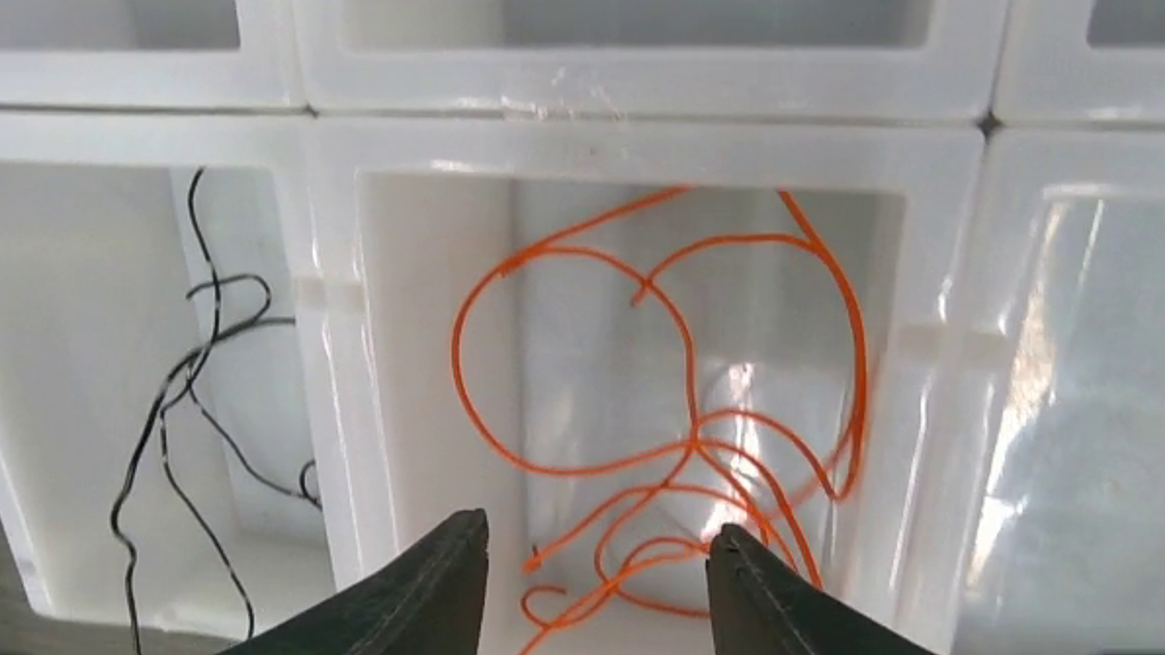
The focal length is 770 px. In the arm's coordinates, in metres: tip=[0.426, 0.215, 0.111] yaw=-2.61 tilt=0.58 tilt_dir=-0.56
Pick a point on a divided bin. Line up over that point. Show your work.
Divided bin: at (364, 45)
Going straight down, the gripper lands at: (684, 401)
Error right in the image ≈ -0.046 m
Error up in the image ≈ 0.087 m
Image right, in the arm's axes = (cos(yaw), sin(yaw)) = (cos(-2.61), sin(-2.61)) = (-0.862, -0.507)
Image up, in the arm's axes = (-sin(yaw), cos(yaw)) = (0.507, -0.862)
Move = error right · image right + error up · image up = -0.046 · (-0.862, -0.507) + 0.087 · (0.507, -0.862) = (0.084, -0.052) m
New position = tip + move = (0.426, 0.215) + (0.084, -0.052) = (0.510, 0.163) m
Length of the move = √(0.084² + (-0.052)²) = 0.099 m
Lined up to begin with (within 0.02 m)? 0.099 ≥ 0.02, so no
